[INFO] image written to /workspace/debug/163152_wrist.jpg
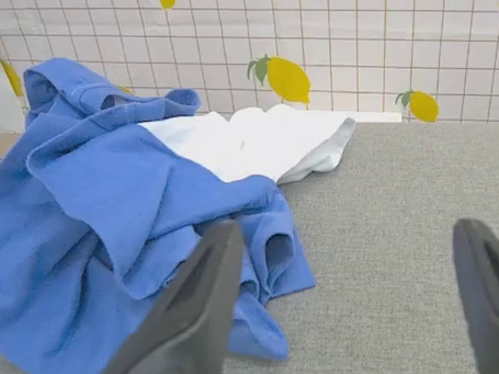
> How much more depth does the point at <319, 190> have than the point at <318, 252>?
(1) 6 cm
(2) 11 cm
1
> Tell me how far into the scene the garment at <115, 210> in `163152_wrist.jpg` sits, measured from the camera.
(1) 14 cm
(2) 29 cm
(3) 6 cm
2
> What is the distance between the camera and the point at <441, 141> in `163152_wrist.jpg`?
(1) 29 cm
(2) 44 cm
2
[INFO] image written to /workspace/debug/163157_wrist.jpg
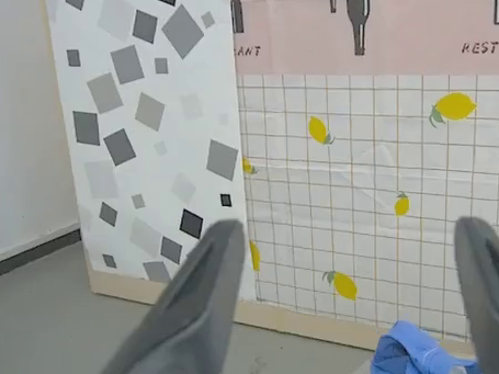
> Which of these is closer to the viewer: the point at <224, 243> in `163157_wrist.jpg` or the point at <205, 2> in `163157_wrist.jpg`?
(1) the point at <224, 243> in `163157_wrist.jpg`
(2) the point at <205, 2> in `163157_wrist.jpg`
1
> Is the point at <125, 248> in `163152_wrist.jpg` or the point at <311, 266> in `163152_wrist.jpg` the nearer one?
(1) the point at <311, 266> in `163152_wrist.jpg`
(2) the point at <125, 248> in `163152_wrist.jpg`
2
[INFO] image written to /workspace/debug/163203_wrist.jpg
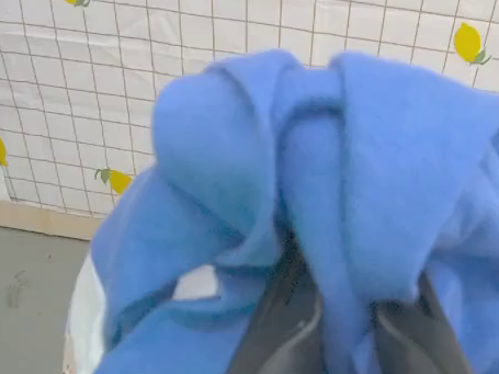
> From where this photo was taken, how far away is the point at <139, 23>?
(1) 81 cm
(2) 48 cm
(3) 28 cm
1
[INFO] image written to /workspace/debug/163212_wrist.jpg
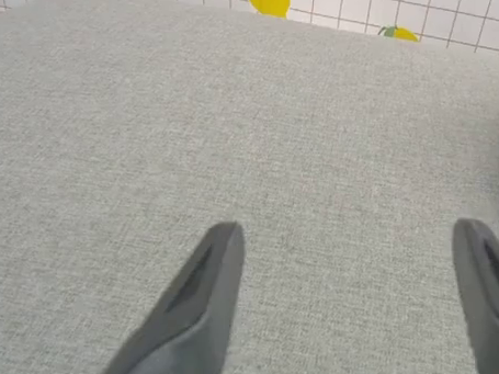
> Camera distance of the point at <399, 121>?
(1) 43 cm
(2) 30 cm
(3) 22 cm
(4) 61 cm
2
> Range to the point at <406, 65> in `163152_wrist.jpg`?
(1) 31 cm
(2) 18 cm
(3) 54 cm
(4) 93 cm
4
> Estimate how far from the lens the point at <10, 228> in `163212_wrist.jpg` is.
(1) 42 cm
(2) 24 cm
2
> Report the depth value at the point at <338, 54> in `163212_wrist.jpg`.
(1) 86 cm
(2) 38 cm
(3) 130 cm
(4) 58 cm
2
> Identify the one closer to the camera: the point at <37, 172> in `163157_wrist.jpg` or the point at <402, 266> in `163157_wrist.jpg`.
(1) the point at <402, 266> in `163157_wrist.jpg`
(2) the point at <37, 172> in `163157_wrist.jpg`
1
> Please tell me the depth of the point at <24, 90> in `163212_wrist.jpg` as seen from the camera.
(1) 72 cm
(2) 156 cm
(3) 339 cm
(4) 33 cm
4
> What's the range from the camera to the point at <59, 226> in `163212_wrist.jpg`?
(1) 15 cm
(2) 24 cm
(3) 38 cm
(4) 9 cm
2
